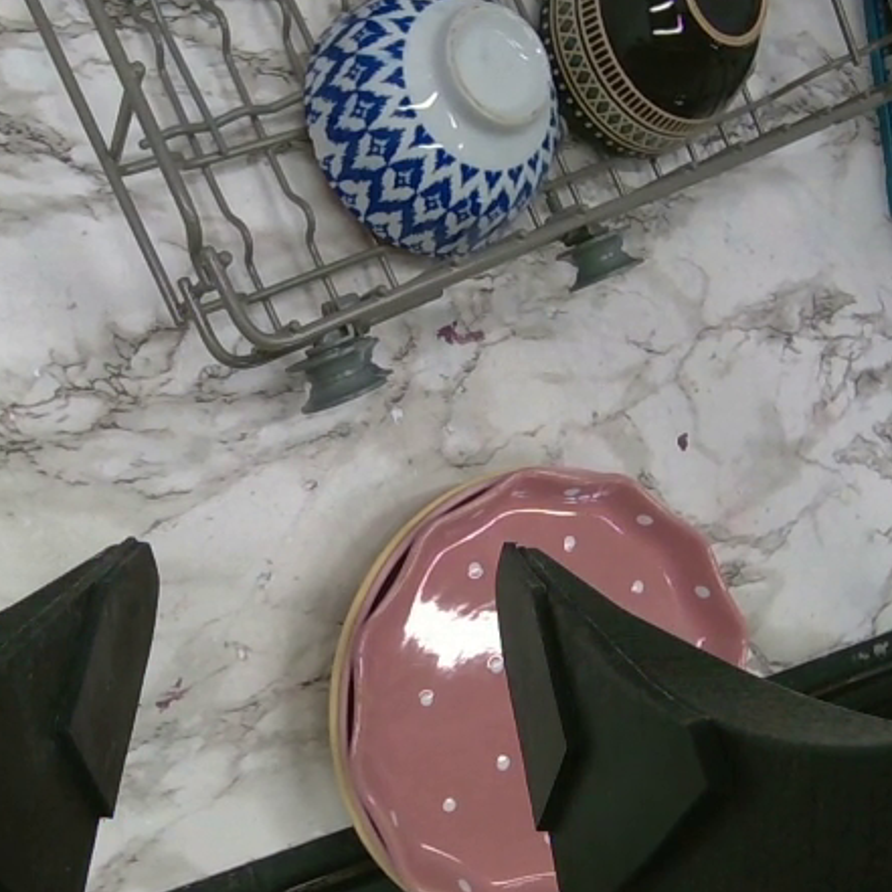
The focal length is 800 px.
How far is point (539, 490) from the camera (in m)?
0.34
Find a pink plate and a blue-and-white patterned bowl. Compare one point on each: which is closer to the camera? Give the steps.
Pink plate: pixel (431, 749), depth: about 32.9 cm
Blue-and-white patterned bowl: pixel (427, 81), depth: about 29.8 cm
Comparison: 29.8 < 32.9
Answer: blue-and-white patterned bowl
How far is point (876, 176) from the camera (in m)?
0.50
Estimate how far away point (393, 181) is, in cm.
31.4
